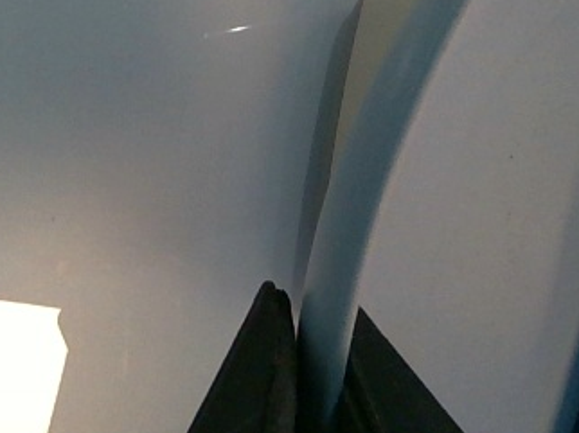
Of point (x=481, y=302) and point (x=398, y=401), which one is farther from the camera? point (x=481, y=302)
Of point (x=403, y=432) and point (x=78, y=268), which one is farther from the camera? point (x=78, y=268)
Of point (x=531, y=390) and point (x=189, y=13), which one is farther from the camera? point (x=189, y=13)
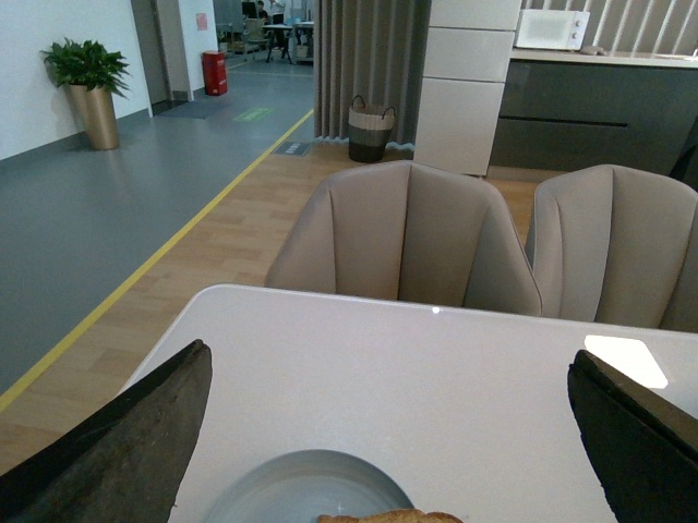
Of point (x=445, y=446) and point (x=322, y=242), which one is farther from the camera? point (x=322, y=242)
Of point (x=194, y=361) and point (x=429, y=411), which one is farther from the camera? point (x=429, y=411)
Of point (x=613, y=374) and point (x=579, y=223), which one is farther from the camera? point (x=579, y=223)
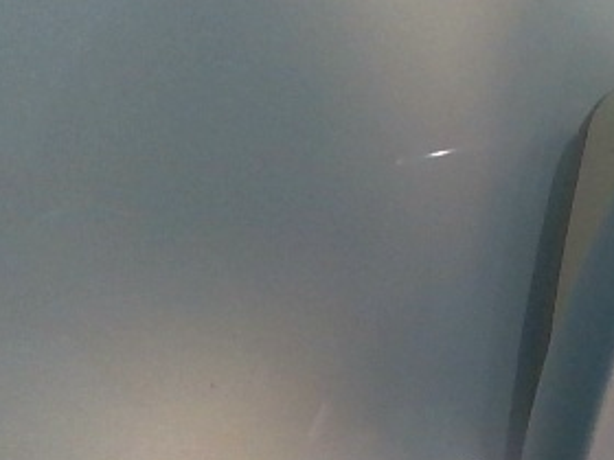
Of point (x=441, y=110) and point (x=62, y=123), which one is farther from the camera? point (x=441, y=110)
